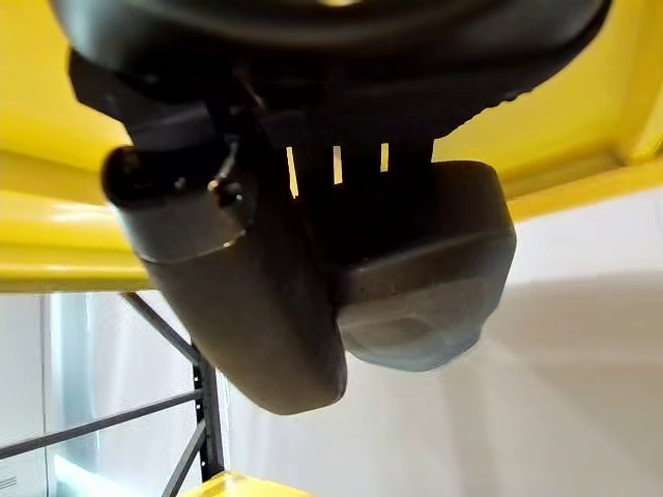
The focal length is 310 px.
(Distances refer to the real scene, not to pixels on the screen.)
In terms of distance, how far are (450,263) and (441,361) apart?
4.8cm

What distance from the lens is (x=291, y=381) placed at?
77 mm

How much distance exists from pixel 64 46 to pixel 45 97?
0.168 feet

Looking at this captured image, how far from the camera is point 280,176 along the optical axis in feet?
0.197

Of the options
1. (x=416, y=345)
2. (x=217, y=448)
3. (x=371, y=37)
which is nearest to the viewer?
(x=371, y=37)

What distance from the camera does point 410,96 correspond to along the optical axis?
0.052 metres

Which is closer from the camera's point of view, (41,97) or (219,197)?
(219,197)

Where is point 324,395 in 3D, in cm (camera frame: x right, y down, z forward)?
(-0.2, 3.6, 8.3)

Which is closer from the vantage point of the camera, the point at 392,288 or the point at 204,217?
the point at 204,217

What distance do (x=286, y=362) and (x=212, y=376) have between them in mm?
809

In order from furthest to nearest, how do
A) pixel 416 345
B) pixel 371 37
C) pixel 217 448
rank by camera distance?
pixel 217 448, pixel 416 345, pixel 371 37

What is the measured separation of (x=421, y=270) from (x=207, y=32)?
62 mm

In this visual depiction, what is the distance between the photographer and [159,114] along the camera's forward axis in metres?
0.047

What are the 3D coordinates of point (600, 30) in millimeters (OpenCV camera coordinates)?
(43, -36, 49)

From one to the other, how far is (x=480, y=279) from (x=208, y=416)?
84.5 cm

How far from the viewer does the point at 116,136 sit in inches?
6.91

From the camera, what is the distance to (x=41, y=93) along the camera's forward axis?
0.144m

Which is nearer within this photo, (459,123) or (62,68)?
(459,123)

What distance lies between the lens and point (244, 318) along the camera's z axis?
0.063 m

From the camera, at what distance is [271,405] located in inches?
3.25

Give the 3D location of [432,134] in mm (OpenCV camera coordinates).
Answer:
(20, -24, 61)

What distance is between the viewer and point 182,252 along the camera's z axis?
5.2 centimetres
